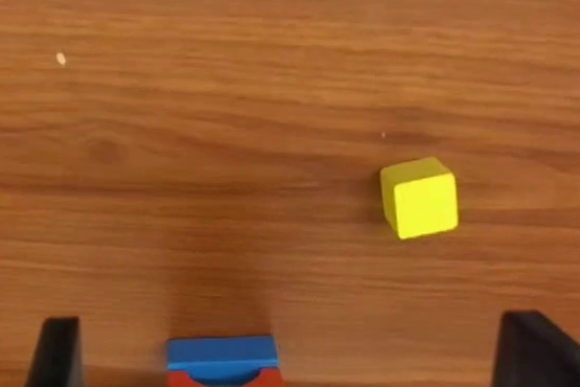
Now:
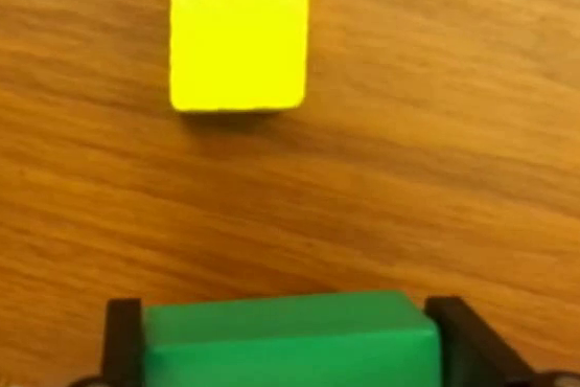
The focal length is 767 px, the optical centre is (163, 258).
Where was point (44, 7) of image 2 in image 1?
[313, 185]
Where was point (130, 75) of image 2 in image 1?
[358, 208]
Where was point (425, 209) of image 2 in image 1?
[508, 240]
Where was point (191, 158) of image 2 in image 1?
[393, 238]
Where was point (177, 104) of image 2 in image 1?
[399, 236]
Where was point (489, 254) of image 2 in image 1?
[540, 253]
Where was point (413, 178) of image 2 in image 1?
[501, 227]
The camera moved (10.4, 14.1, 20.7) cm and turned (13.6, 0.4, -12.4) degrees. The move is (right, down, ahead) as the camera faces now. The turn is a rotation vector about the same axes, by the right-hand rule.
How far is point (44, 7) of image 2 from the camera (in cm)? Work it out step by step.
In image 1: (313, 185)
Lens distortion: small
Without the rotation = (313, 185) rotated by (-13.6, -0.4, 12.4) degrees = (301, 400)
Parallax in y = 400 - 7 = 393 px
Pixels from centre = 400 - 258 = 142 px
Depth = (focal length * move down - pixels from centre * move ahead) / parallax = (767 * 14.1 - 142 * 20.7) / 393 = (10814.7 - 2939.4) / 393 = 7875.3 / 393 = 20.0 cm
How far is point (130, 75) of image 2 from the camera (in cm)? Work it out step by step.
In image 1: (358, 208)
Lens distortion: small
Without the rotation = (358, 208) rotated by (-13.6, -0.4, 12.4) degrees = (342, 434)
Parallax in y = 434 - 75 = 359 px
Pixels from centre = 434 - 258 = 176 px
Depth = (focal length * move down - pixels from centre * move ahead) / parallax = (767 * 14.1 - 176 * 20.7) / 359 = (10814.7 - 3643.2) / 359 = 7171.5 / 359 = 20.0 cm
